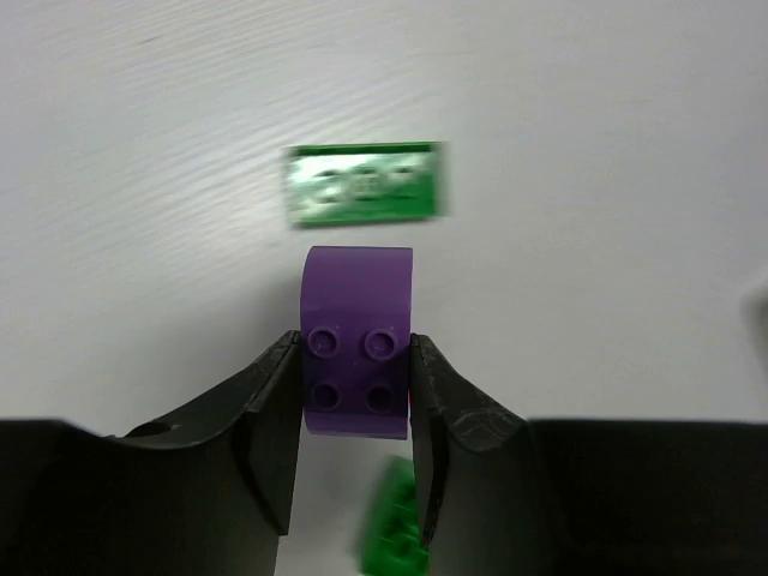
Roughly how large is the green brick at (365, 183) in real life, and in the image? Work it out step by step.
True size ~ 6.7 cm
Endpoints: (286, 186), (440, 181)
Size in pixels = sqrt((440 - 286)**2 + (186 - 181)**2) = 154 px
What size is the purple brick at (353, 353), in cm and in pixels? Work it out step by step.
True size ~ 5.6 cm
Endpoints: (351, 434), (357, 247)
Size in pixels = sqrt((357 - 351)**2 + (434 - 247)**2) = 187 px
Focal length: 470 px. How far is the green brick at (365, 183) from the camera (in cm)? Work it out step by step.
Distance = focal length * true size / size in pixels = 470 * 6.7 / 154 = 20.4 cm
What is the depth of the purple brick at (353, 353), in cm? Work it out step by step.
Distance = focal length * true size / size in pixels = 470 * 5.6 / 187 = 14.1 cm
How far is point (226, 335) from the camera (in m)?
0.20
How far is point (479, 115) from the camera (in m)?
0.21
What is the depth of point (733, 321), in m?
0.24
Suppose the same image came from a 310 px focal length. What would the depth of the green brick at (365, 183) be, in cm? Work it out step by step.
Distance = focal length * true size / size in pixels = 310 * 6.7 / 154 = 13.5 cm
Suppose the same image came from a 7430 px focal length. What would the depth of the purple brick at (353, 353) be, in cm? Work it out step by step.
Distance = focal length * true size / size in pixels = 7430 * 5.6 / 187 = 222.5 cm
